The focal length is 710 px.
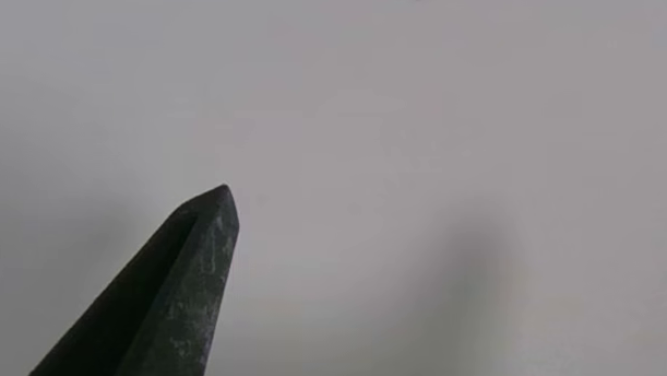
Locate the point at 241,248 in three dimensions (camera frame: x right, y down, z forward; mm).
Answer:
(-24, 17, 196)

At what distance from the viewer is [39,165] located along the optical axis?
8.20 inches

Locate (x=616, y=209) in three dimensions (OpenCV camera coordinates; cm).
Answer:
(8.1, 0.6, 19.2)

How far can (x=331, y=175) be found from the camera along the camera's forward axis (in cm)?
20.2

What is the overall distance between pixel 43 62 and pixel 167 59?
0.04 metres

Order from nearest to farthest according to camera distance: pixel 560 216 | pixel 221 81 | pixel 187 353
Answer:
pixel 187 353, pixel 560 216, pixel 221 81

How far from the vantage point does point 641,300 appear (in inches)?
7.21

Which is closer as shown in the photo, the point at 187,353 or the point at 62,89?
the point at 187,353

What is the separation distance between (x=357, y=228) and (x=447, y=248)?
0.03 metres

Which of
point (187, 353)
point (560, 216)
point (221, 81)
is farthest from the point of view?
point (221, 81)

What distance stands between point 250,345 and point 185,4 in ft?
0.34

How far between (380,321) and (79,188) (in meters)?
0.09

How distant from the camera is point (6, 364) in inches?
7.50

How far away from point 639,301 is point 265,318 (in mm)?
102

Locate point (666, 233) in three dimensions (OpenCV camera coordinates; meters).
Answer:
(0.095, 0.013, 0.189)

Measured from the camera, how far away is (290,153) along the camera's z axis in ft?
0.67

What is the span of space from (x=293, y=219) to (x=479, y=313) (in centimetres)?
5.7

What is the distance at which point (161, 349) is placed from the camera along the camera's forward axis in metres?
0.09

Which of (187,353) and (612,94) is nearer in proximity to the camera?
(187,353)

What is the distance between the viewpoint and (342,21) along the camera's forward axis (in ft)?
0.71

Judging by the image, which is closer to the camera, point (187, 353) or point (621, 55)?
point (187, 353)

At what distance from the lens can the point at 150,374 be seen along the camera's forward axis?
8.6cm

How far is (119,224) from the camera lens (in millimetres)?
201
